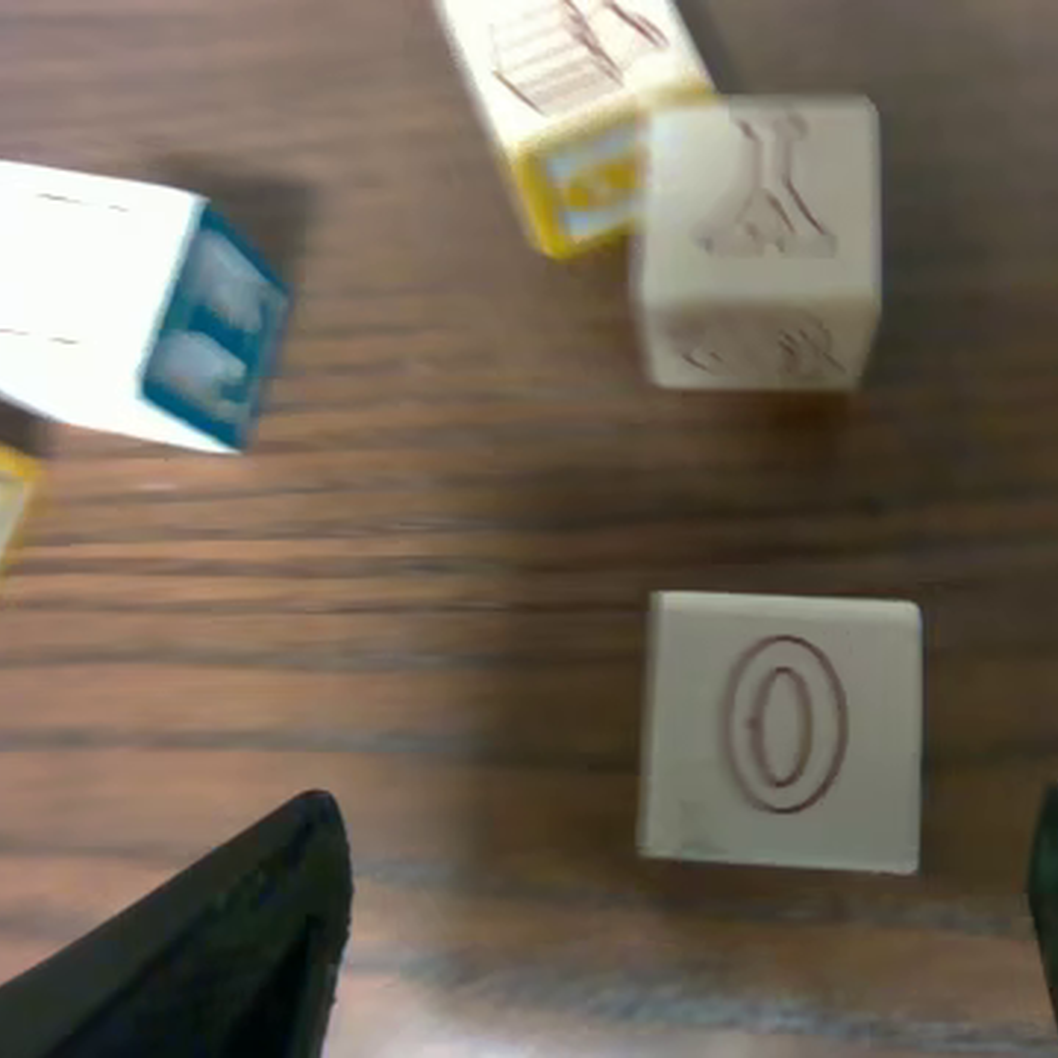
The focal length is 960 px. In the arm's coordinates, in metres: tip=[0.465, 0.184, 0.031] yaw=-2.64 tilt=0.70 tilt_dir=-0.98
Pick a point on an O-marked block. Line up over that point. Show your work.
O-marked block: at (777, 730)
Going straight down, the gripper lands at: (678, 867)
Error right in the image ≈ 0.011 m
Error up in the image ≈ 0.014 m
Image right, in the arm's axes = (cos(yaw), sin(yaw)) = (cos(-2.64), sin(-2.64)) = (-0.877, -0.481)
Image up, in the arm's axes = (-sin(yaw), cos(yaw)) = (0.481, -0.877)
Move = error right × image right + error up × image up = 0.011 × (-0.877, -0.481) + 0.014 × (0.481, -0.877) = (-0.003, -0.018) m
New position = tip + move = (0.465, 0.184) + (-0.003, -0.018) = (0.462, 0.166) m
Length of the move = √((-0.003)² + (-0.018)²) = 0.018 m
Lined up to begin with (within 0.02 m)? 0.018 < 0.02, so yes
